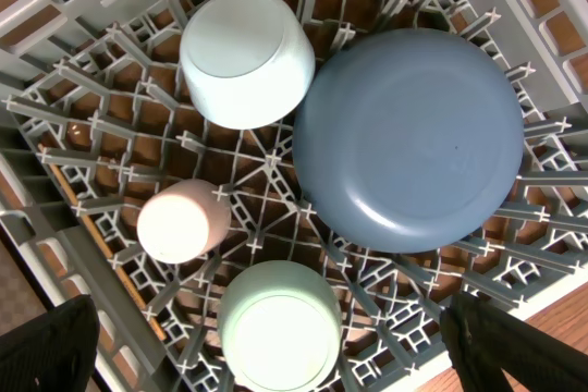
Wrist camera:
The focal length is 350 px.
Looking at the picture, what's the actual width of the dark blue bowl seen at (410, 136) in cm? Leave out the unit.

18.7

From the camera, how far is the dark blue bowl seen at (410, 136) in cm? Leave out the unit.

27.3

